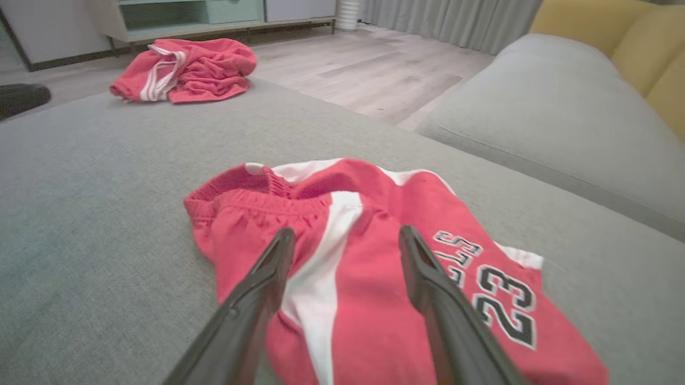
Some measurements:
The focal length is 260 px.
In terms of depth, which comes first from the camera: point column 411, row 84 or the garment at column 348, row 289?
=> The garment at column 348, row 289
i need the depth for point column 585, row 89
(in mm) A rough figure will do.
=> Approx. 710mm
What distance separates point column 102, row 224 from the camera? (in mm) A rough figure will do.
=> Approx. 206mm
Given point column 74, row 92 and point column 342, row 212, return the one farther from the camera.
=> Point column 74, row 92
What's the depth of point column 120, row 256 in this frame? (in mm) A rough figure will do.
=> Approx. 187mm
